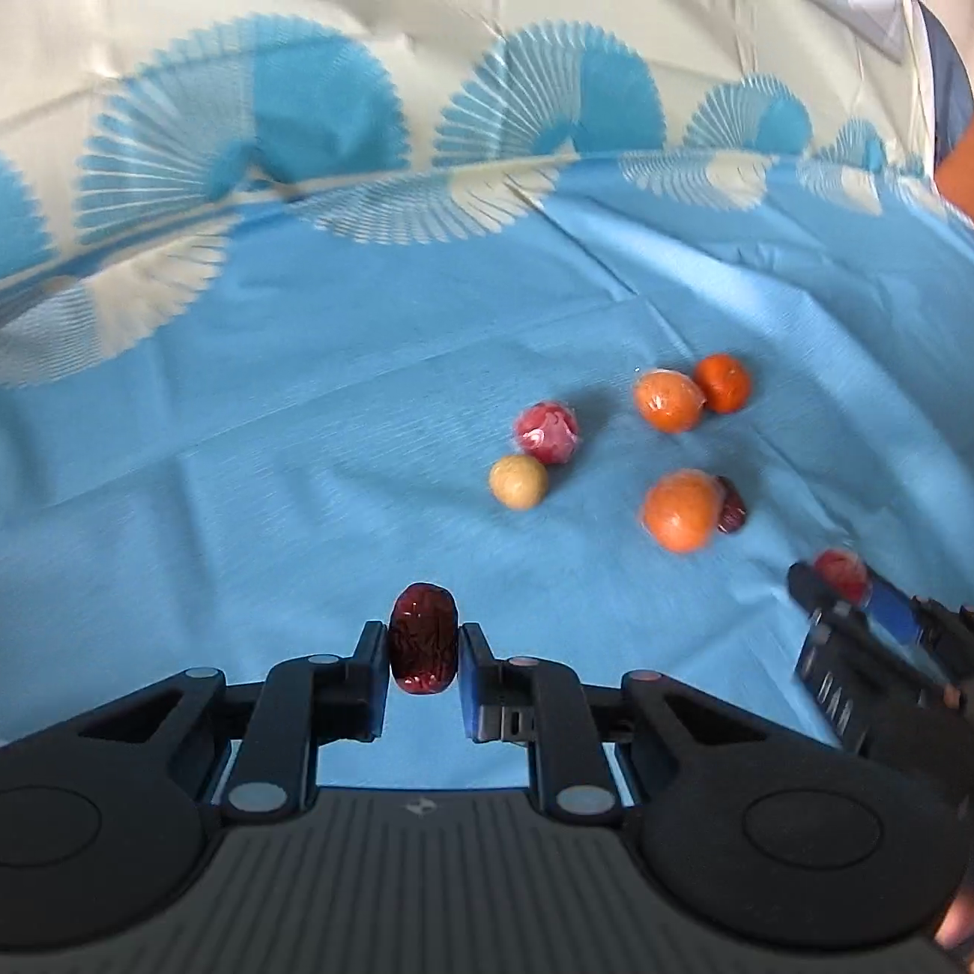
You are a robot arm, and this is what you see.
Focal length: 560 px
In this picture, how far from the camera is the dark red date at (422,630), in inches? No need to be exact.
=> It's 5 in away.
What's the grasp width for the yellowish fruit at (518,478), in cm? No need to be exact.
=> About 3 cm.
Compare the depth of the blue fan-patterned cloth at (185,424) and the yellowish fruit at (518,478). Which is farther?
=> The farther one is the blue fan-patterned cloth.
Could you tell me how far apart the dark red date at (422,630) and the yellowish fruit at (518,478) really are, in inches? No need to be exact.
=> About 5 in.
